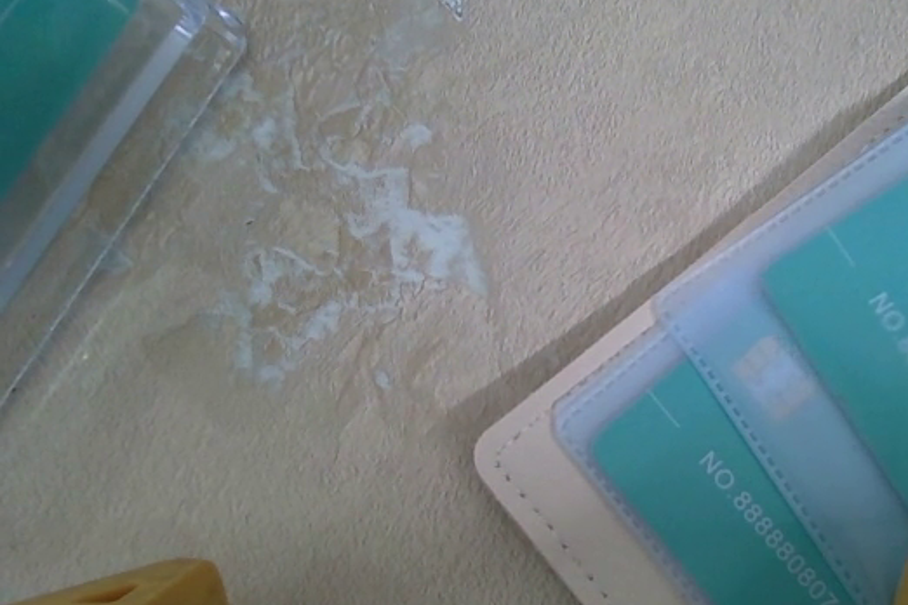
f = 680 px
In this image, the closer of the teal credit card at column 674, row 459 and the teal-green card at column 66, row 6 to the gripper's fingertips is the teal credit card.
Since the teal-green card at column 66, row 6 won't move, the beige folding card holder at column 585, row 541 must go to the left in the image to meet it.
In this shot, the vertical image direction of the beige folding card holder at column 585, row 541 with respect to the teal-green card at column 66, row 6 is down.
